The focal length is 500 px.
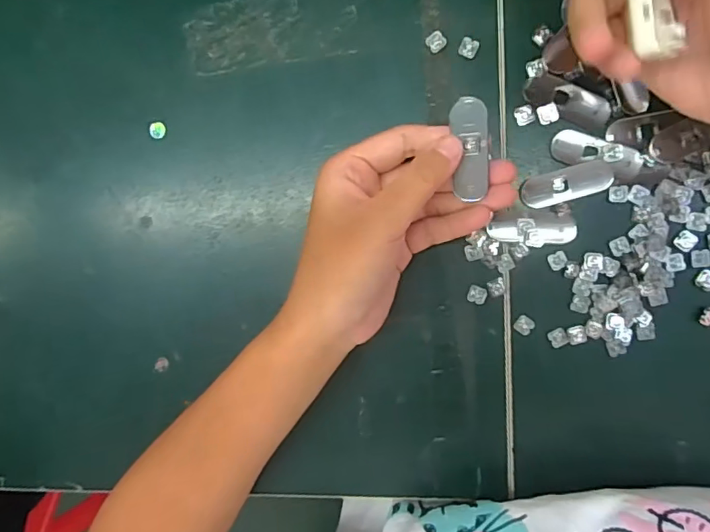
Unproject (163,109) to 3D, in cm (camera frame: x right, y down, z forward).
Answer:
(-12.2, -10.0, 31.8)

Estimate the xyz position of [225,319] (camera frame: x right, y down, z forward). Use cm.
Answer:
(-8.5, 3.5, 32.8)

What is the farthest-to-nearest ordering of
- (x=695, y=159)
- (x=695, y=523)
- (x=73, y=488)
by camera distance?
(x=73, y=488) → (x=695, y=159) → (x=695, y=523)

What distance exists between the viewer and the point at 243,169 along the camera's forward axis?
12.40 inches

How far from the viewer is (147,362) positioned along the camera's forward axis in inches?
13.23

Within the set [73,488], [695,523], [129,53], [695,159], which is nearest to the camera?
[695,523]

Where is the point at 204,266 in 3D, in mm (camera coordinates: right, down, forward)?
(-98, 0, 326)

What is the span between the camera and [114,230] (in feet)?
1.088

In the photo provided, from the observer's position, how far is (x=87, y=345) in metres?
0.344

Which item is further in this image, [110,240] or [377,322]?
[110,240]

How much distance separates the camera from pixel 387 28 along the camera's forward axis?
295 mm

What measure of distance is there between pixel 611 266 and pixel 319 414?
0.198m

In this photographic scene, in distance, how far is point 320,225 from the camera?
0.813 feet

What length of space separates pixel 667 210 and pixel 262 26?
0.262 meters

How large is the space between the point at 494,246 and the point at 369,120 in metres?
0.107

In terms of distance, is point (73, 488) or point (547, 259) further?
point (73, 488)

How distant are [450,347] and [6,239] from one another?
311 mm

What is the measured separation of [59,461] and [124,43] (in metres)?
0.287

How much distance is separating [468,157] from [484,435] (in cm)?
17.3

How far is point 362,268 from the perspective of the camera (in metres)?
0.239

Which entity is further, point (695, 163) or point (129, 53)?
point (129, 53)

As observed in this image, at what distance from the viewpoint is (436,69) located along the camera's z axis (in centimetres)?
29.3

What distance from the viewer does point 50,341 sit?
0.348m
